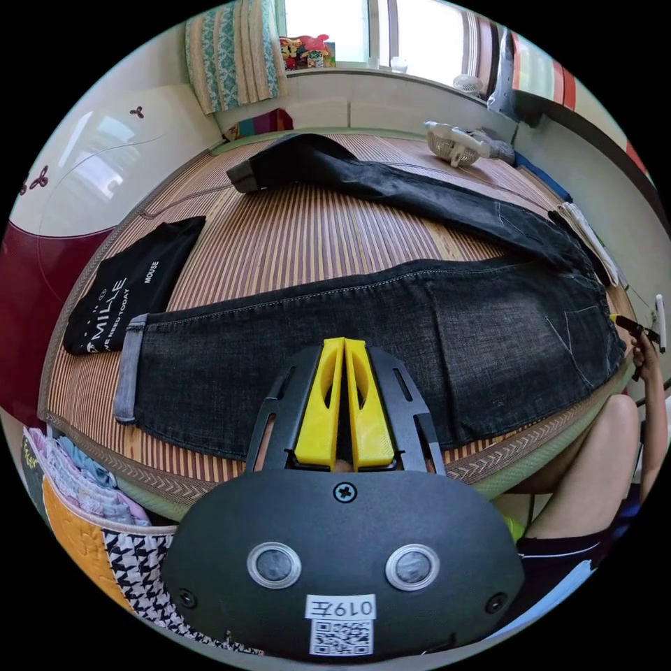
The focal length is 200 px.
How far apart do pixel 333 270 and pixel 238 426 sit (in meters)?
0.235

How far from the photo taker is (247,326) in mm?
237

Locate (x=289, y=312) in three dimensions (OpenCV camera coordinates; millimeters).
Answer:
(-62, -36, 241)

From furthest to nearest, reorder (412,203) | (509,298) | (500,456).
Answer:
(412,203) → (509,298) → (500,456)

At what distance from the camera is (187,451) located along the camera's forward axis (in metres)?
0.173

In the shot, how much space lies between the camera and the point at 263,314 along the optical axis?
0.241m

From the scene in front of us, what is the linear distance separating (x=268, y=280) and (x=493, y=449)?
1.259 ft

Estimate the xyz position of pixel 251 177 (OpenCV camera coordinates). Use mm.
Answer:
(-201, -377, 335)

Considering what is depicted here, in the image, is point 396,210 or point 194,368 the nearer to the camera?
point 194,368

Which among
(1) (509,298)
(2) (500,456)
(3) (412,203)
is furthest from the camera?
(3) (412,203)

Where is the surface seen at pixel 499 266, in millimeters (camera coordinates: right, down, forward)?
(298, -140, 280)

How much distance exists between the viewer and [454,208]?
13.44 inches

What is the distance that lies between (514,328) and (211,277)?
502mm

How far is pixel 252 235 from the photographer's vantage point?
0.326 meters

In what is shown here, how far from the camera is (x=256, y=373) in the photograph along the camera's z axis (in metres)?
0.214

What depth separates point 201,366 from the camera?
215 mm

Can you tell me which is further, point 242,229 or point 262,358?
point 242,229

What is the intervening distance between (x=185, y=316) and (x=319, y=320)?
0.207 meters

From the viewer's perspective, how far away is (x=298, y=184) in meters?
0.408

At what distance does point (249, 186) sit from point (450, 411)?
23.61 inches

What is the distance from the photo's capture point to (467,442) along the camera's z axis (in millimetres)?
180

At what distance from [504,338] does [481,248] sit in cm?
19.9

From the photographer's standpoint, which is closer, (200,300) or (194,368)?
(194,368)
